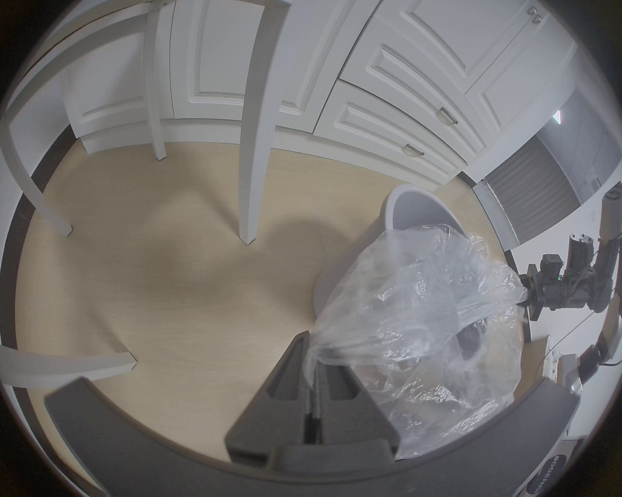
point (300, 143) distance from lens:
48.5 centimetres
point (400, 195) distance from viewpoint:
17.0 centimetres
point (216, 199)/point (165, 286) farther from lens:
point (216, 199)
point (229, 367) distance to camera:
23.0 centimetres
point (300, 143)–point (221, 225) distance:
36.3 centimetres
